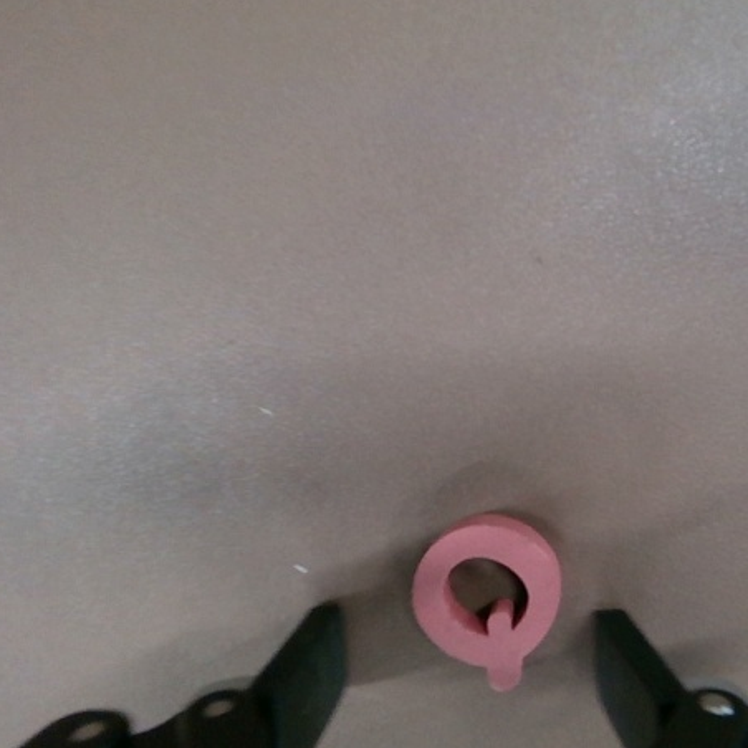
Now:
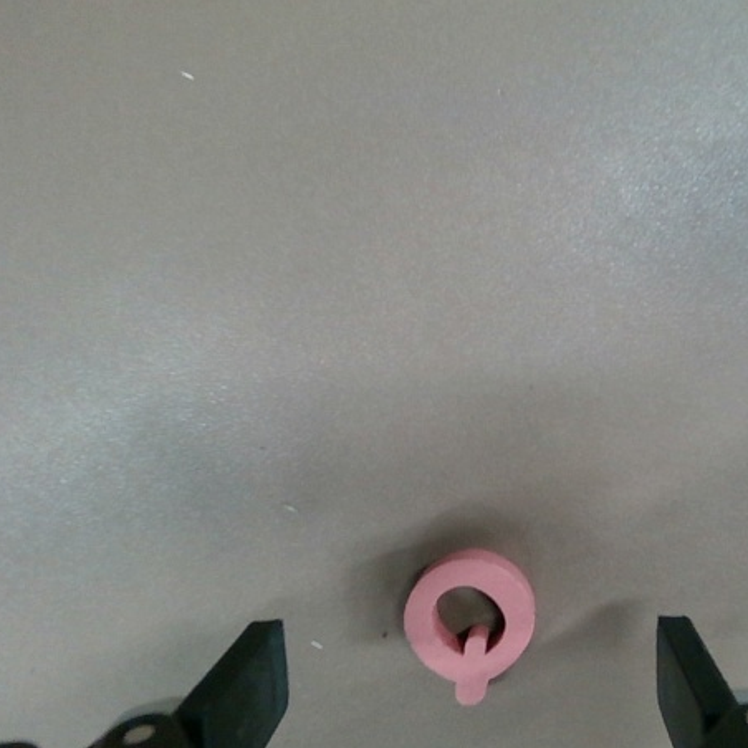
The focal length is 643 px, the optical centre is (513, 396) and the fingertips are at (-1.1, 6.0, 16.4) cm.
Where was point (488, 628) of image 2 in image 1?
[512, 601]
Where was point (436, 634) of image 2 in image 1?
[452, 617]
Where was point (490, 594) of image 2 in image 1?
[507, 563]
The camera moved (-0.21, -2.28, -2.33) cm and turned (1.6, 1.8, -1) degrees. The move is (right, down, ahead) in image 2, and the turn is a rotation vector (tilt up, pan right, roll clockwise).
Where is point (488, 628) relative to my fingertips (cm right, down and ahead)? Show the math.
Match in image 1: (512, 601)
Lens distortion: small
With the camera's turn undone = (512, 601) rotated by (-1.6, -1.8, 1) degrees = (488, 621)
Shift in y = 621 - 628 = -7 px, too small to triangulate
Depth by eye: about 16.6 cm
Right of the camera = (x - centre x) * depth / focal length = (488 - 513) * 16.6 / 643 = -0.6 cm
Down from the camera = (y - centre y) * depth / focal length = (628 - 396) * 16.6 / 643 = 6.0 cm
From the fingertips = (right, down, depth) - fingertips = (-0.6, 6.0, 16.6) - (-1.1, 6.0, 16.4) = (0.5, 0.0, 0.2) cm
Is that point where the fingertips would close? yes
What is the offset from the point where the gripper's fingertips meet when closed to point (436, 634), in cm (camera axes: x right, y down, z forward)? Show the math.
Match in image 1: (452, 617)
Lens distortion: small
With the camera's turn undone = (452, 617) rotated by (-1.6, -1.8, 1) degrees = (427, 637)
Shift in x = 427 - 436 = -9 px, too small to triangulate
Depth by eye: about 16.0 cm
Right of the camera = (x - centre x) * depth / focal length = (436 - 513) * 16.0 / 643 = -1.9 cm
Down from the camera = (y - centre y) * depth / focal length = (634 - 396) * 16.0 / 643 = 5.9 cm
From the fingertips = (right, down, depth) - fingertips = (-1.9, 5.9, 16.0) - (-1.1, 6.0, 16.4) = (-0.8, -0.1, -0.4) cm
Is that point where the fingertips would close? yes
